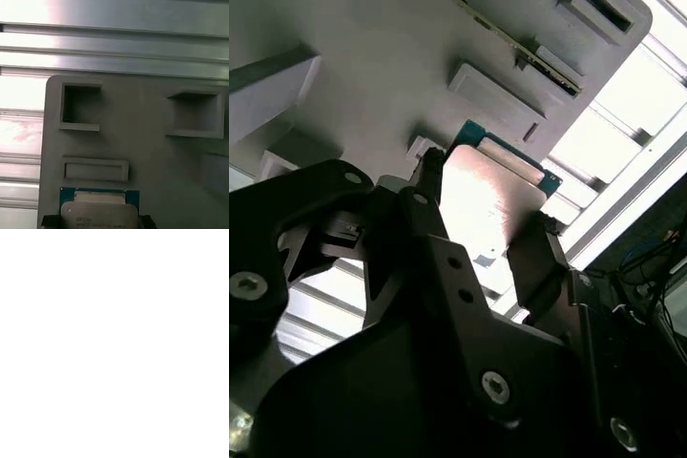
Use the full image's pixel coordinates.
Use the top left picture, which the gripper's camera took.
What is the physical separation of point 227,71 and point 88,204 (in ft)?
0.622

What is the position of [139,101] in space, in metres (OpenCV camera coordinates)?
(0.021, -0.011, 0.255)

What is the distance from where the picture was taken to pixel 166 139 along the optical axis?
0.839 feet

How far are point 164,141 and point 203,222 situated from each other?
0.259ft

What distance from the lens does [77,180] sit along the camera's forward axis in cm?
24.0

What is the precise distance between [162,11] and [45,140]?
15.9 centimetres

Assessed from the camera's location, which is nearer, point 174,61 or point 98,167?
point 98,167

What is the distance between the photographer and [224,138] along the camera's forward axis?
0.262 m

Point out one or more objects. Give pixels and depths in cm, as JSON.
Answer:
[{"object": "grey plastic tray", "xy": [160, 176], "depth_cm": 25.4}]

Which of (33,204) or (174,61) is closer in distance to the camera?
(33,204)

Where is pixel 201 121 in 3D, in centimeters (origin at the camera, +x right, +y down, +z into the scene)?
(7.2, 0.6, 24.6)

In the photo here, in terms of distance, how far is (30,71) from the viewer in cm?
25.2

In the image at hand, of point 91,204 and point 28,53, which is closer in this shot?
point 91,204

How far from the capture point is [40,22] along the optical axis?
0.254 meters

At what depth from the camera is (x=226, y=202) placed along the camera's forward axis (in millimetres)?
260

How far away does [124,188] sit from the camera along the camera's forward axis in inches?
9.72

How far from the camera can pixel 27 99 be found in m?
0.250

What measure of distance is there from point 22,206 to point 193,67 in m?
0.200
